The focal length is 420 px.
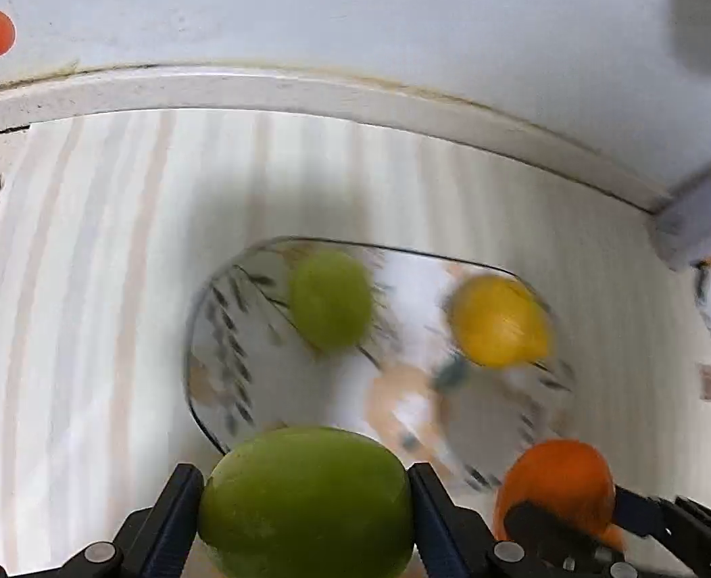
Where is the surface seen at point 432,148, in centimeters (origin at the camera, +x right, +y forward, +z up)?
(7.4, 37.1, 13.3)

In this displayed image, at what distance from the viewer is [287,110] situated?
33.9cm

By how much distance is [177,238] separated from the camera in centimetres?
27.4

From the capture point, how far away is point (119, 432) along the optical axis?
0.216 meters

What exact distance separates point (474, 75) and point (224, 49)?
0.676ft

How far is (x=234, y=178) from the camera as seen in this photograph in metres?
0.303

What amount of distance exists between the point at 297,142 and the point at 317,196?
57 millimetres

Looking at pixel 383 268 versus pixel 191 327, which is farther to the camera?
pixel 383 268

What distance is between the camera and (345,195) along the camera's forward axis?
12.74 inches

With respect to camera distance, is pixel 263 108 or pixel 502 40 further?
pixel 263 108

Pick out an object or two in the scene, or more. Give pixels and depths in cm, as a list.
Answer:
- striped counter mat (82, 322): 23.4 cm
- green fruit (307, 518): 8.1 cm

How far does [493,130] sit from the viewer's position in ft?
1.212

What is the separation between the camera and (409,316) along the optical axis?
29.1cm

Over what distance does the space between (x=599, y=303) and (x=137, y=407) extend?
41.5cm

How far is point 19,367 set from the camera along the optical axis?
0.209 metres

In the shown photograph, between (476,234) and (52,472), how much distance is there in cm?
37.1

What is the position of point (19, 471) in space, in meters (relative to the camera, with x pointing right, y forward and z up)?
(-0.217, 0.184, -0.110)

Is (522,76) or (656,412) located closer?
(522,76)
